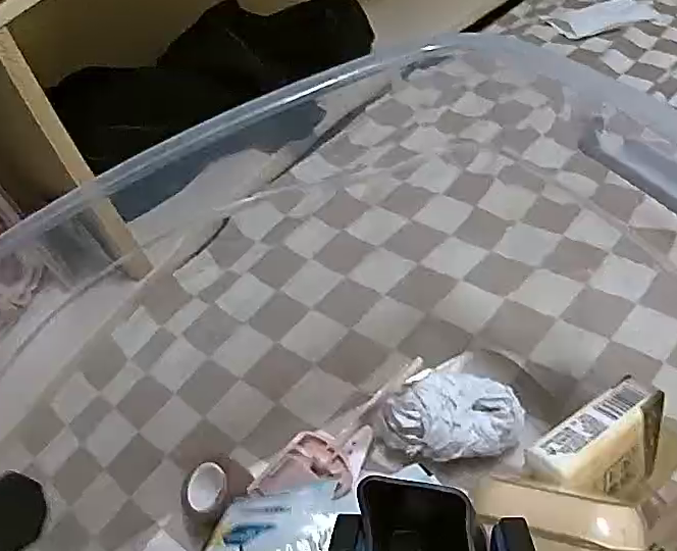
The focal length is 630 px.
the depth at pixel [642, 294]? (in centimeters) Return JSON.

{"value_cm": 39.7}

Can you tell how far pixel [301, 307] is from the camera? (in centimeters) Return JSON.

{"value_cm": 47.1}

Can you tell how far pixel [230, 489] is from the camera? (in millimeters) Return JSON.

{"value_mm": 333}

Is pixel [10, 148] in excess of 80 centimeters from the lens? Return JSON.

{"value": false}

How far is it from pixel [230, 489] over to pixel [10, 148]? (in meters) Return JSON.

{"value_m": 0.356}

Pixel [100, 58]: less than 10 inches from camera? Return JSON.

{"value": false}

